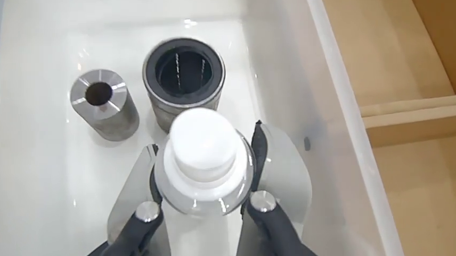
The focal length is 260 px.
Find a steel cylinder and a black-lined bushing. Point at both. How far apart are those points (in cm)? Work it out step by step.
Steel cylinder: at (104, 104), depth ~ 16.9 cm
Black-lined bushing: at (184, 81), depth ~ 19.3 cm
Offset in the image plane ~ 5.4 cm
Depth offset = 19.3 - 16.9 = 2.4 cm
Straight-line distance = sqrt(offset in the image plane**2 + depth offset**2) = sqrt(5.4**2 + 2.4**2) = 5.9 cm
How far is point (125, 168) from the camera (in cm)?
21.0
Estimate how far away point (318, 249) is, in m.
0.17
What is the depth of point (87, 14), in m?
0.22
